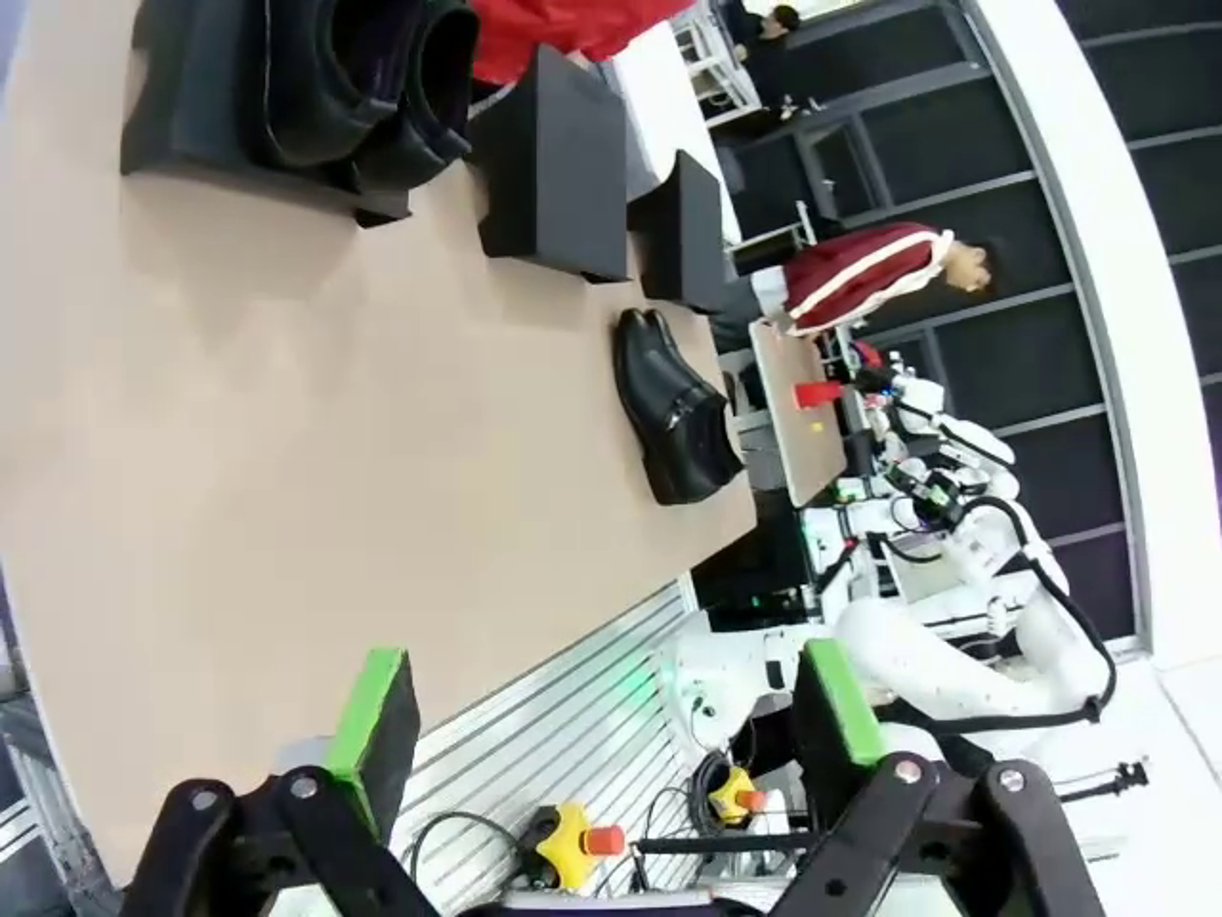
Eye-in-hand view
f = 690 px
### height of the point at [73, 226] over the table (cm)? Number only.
0.0

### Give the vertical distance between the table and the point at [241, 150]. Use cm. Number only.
6.4

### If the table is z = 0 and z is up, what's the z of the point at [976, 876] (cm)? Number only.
37.4

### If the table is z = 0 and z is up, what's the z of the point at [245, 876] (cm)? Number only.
26.0

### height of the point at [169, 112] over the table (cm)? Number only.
6.0

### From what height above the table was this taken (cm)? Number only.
37.8

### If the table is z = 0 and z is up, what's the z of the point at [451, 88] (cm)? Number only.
14.9

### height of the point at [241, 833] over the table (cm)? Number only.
26.4

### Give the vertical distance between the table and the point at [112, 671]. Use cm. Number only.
0.0

